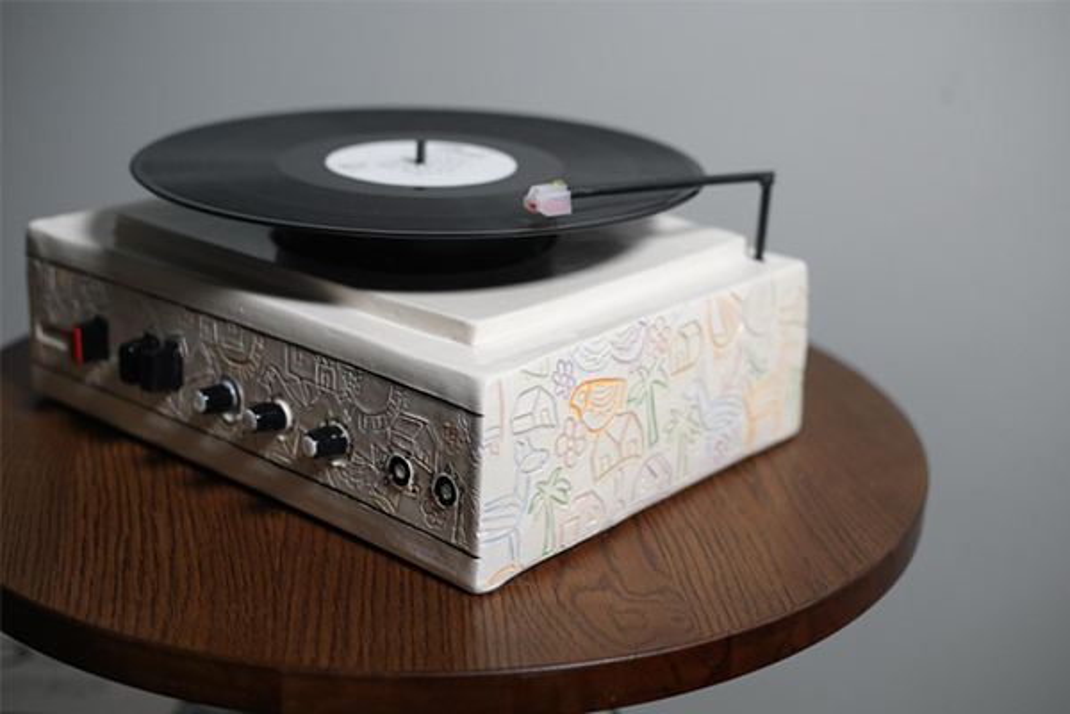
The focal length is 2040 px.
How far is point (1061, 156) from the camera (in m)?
1.418
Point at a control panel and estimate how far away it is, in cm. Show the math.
Pixel: (264, 398)
Edges: (32, 298), (475, 495)
Apparent size = √((475 − 32)² + (495 − 298)²) = 485 px
Physical size ≈ 23.8 cm
Distance from the camera = focal length × physical size / apparent size = 2040 × 23.8 / 485 = 100.1 cm
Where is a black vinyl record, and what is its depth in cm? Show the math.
Pixel: (403, 179)
Edges: (131, 168), (698, 174)
Apparent size = √((698 − 131)² + (174 − 168)²) = 567 px
Physical size ≈ 29.9 cm
Distance from the camera = focal length × physical size / apparent size = 2040 × 29.9 / 567 = 107.6 cm
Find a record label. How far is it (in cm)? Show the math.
Pixel: (425, 170)
Edges: (325, 161), (516, 166)
Apparent size = √((516 − 325)² + (166 − 161)²) = 191 px
Physical size ≈ 10.2 cm
Distance from the camera = focal length × physical size / apparent size = 2040 × 10.2 / 191 = 108.9 cm
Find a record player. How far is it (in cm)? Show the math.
Pixel: (423, 325)
Edges: (32, 288), (803, 363)
Apparent size = √((803 − 32)² + (363 − 288)²) = 775 px
Physical size ≈ 38.5 cm
Distance from the camera = focal length × physical size / apparent size = 2040 × 38.5 / 775 = 101.3 cm
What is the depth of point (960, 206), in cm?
145.2
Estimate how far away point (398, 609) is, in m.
0.936
